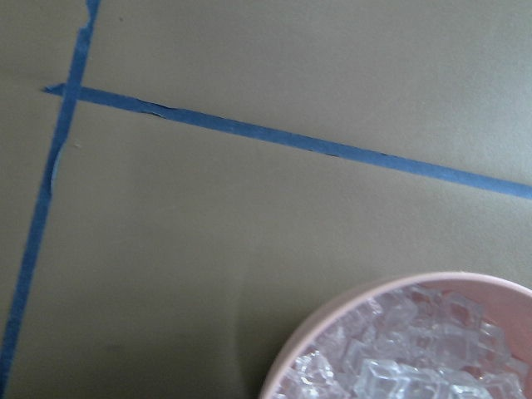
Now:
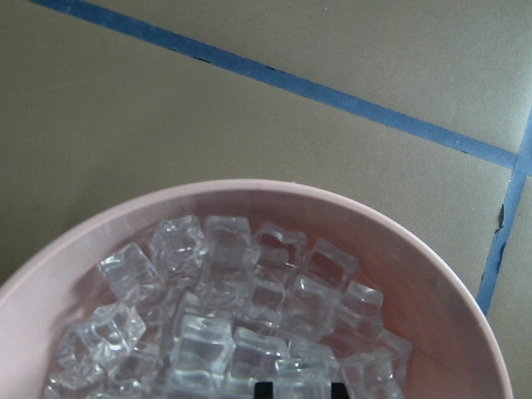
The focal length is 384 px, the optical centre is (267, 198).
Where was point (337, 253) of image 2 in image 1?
[467, 302]
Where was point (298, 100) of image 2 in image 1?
[407, 176]
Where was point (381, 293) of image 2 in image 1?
[501, 328]
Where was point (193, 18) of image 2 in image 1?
[322, 124]
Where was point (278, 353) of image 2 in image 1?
[436, 382]
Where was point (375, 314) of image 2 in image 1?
[498, 344]
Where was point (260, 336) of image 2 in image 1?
[420, 370]
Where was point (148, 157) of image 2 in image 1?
[299, 234]
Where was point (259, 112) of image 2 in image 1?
[379, 190]
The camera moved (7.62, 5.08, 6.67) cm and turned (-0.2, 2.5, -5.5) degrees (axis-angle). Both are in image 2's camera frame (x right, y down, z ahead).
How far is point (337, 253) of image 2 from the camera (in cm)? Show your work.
In image 1: (467, 302)
Lens distortion: small
Without the rotation = (467, 302) rotated by (0.2, -2.5, 5.5) degrees = (436, 316)
Disparity in x = 436 − 337 = 99 px
Pixels from centre = 436 − 267 = 169 px
Depth = (focal length × move right − pixels from centre × move ahead) ÷ disparity = (384 × 7.62 − 169 × 6.67) ÷ 99 = (2926.08 − 1127.23) ÷ 99 = 1798.85 ÷ 99 = 18.2 cm
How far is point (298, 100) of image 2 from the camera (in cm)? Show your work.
In image 1: (407, 176)
Lens distortion: small
Without the rotation = (407, 176) rotated by (0.2, -2.5, 5.5) degrees = (390, 188)
Disparity in x = 390 − 298 = 92 px
Pixels from centre = 390 − 267 = 123 px
Depth = (focal length × move right − pixels from centre × move ahead) ÷ disparity = (384 × 7.62 − 123 × 6.67) ÷ 92 = (2926.08 − 820.41) ÷ 92 = 2105.67 ÷ 92 = 22.9 cm
